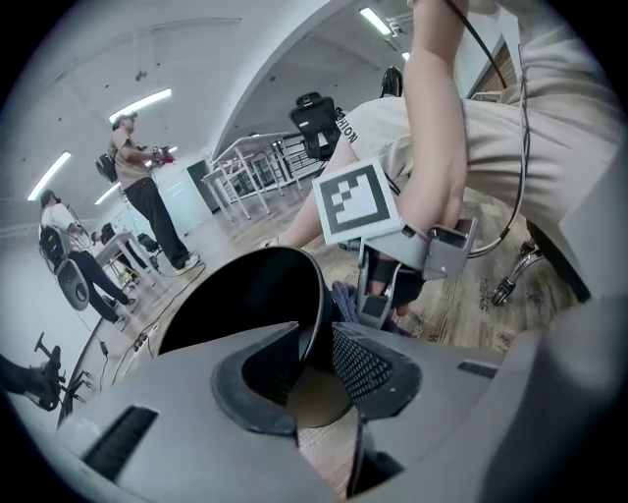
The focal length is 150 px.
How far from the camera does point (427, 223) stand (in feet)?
0.357

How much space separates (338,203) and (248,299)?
194mm

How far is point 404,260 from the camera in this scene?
0.104 m

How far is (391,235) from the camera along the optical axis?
10.8 cm

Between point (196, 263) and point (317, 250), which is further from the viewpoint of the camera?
point (196, 263)

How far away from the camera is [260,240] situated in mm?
1005

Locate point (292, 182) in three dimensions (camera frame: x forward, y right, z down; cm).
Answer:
(268.9, -43.4, -132.6)

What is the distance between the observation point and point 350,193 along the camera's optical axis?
118mm

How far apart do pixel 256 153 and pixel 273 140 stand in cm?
43.4

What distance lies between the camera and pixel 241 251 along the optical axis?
968 millimetres

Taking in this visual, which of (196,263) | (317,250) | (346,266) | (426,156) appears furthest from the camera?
(196,263)

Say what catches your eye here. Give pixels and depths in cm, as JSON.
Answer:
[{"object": "bin", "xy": [245, 294], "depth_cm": 21.5}]

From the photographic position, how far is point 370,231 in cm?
11.2

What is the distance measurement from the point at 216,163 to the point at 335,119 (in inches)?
56.41

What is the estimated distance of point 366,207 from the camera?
0.112m

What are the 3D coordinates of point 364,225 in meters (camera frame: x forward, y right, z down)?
(0.113, 0.039, -0.020)

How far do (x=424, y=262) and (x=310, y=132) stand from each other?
2.012m

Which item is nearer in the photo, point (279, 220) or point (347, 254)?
point (347, 254)
